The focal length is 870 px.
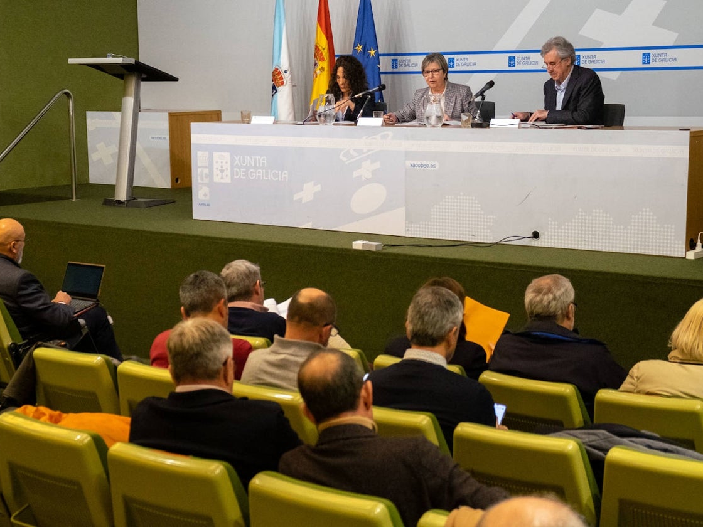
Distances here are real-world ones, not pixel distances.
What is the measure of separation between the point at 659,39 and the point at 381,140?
2.84 meters

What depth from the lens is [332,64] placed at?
8.07 m

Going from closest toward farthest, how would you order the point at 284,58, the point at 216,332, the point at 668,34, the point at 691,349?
the point at 216,332 → the point at 691,349 → the point at 668,34 → the point at 284,58

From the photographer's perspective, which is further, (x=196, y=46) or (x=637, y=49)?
(x=196, y=46)

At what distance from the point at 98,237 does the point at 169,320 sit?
0.79 meters

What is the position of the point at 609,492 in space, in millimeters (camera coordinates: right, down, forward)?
(606, 538, 2036)

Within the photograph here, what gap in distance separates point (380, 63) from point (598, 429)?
6.22 m

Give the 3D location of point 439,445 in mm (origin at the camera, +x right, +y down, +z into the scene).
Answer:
(231, 478, 2271)

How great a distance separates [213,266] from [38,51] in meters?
4.34

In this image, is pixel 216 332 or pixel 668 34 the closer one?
pixel 216 332

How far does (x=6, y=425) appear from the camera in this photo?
7.65ft

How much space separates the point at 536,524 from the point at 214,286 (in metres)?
2.41

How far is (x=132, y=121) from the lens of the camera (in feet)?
22.6

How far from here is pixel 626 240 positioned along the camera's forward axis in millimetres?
4609

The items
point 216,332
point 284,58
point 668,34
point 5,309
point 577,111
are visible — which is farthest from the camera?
point 284,58

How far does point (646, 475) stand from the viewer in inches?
76.8

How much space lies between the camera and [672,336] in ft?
9.47

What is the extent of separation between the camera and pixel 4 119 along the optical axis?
326 inches

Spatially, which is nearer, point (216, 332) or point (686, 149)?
point (216, 332)

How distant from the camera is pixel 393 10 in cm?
795

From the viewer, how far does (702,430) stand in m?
2.44

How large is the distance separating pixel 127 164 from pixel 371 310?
9.60ft

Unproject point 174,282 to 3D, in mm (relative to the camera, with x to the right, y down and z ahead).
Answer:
(-1154, 125, 5635)
